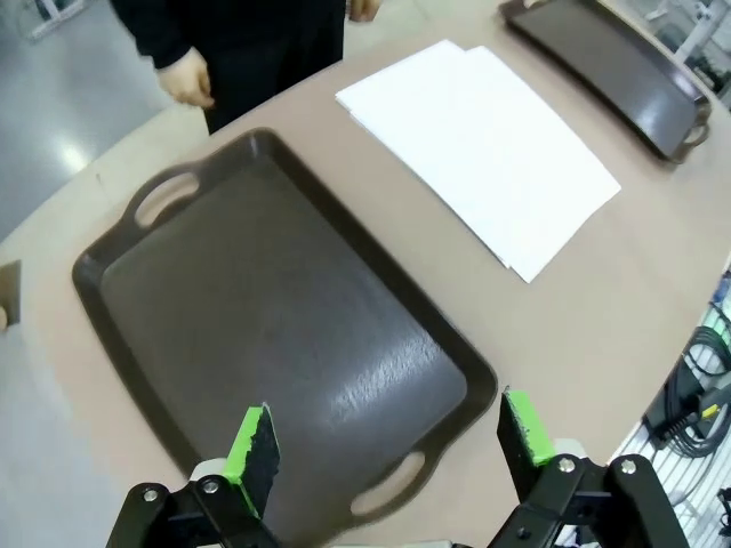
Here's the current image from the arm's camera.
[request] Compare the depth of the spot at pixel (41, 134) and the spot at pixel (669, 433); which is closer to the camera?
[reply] The spot at pixel (669, 433).
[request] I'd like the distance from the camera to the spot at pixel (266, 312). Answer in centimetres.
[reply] 39.7 cm.
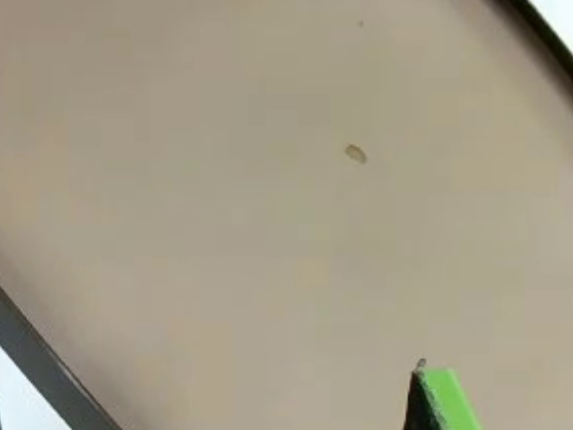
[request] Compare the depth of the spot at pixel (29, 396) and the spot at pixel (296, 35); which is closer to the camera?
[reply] The spot at pixel (29, 396).
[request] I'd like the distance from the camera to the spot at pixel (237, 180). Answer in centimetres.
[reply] 44.6 cm.
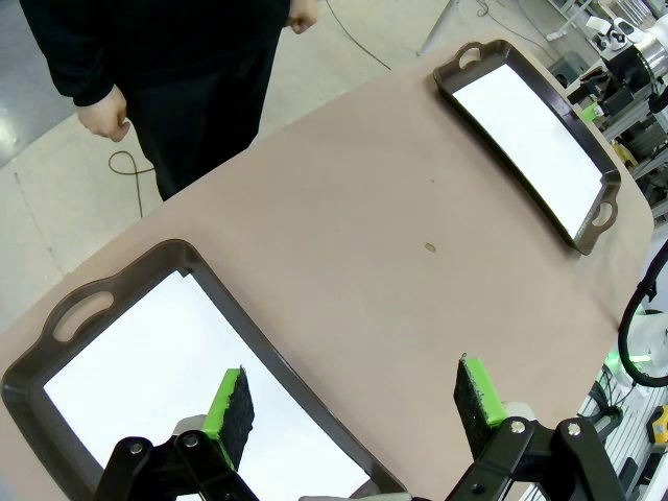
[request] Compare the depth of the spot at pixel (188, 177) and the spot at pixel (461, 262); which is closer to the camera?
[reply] The spot at pixel (461, 262).
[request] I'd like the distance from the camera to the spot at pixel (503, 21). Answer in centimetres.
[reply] 231.2 cm.
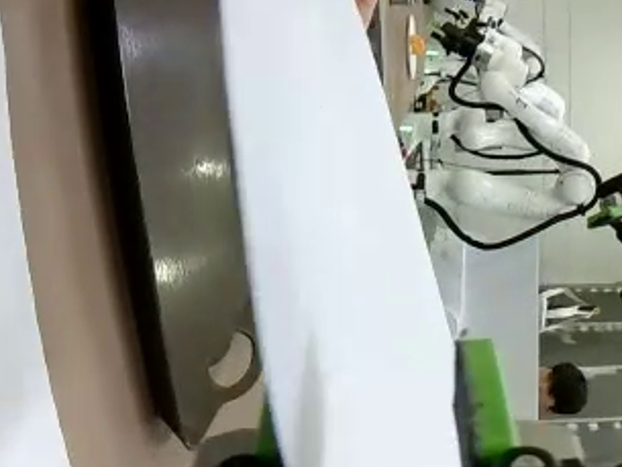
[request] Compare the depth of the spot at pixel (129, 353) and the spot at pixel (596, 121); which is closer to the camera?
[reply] The spot at pixel (129, 353).
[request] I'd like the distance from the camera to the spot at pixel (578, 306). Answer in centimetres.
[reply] 509.2 cm.
